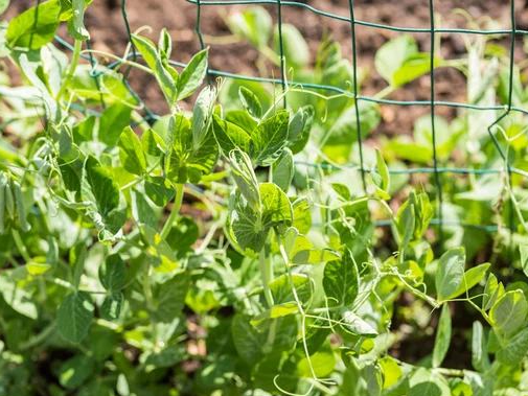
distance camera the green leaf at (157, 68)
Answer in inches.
42.0 in
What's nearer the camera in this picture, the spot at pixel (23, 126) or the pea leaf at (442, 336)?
the pea leaf at (442, 336)
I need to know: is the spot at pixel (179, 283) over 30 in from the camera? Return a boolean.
true
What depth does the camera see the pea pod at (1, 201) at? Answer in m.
1.126 m
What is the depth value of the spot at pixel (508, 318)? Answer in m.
1.112 m
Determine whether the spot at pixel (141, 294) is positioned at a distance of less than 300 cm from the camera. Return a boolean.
true
